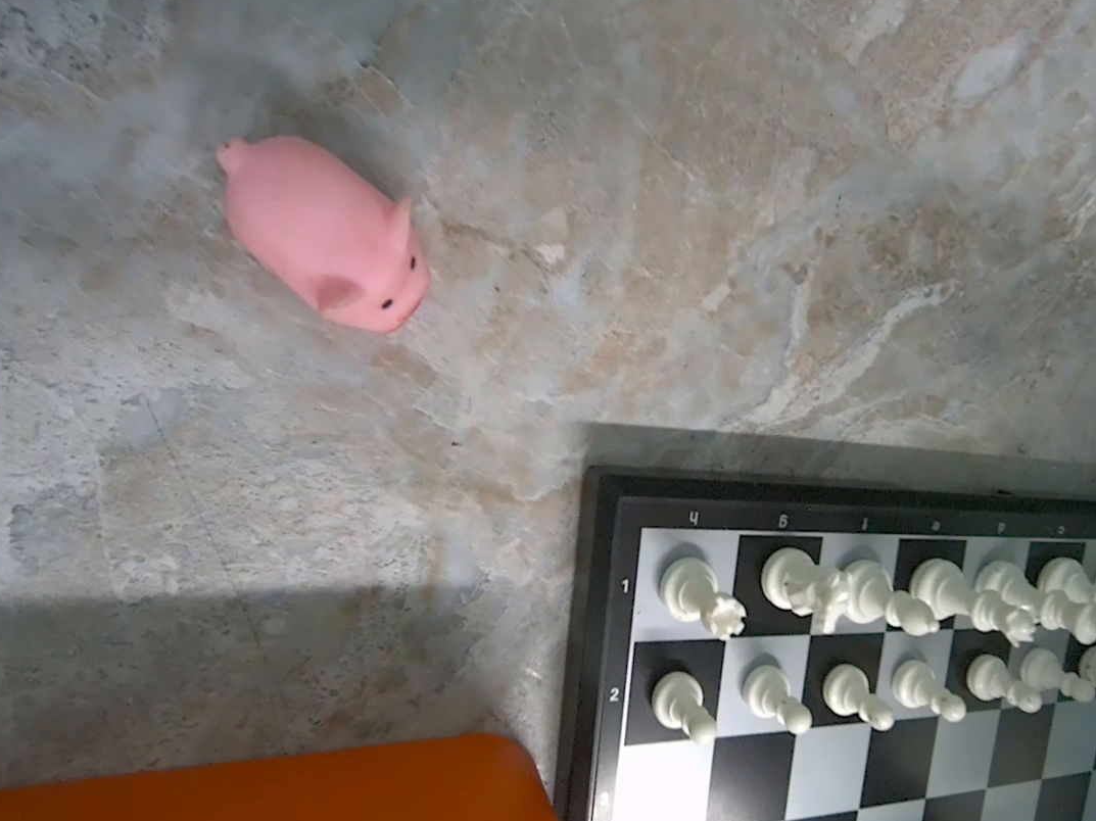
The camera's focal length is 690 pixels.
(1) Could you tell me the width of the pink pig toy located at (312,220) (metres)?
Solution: 0.028 metres
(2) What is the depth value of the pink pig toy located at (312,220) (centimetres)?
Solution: 15.2 centimetres
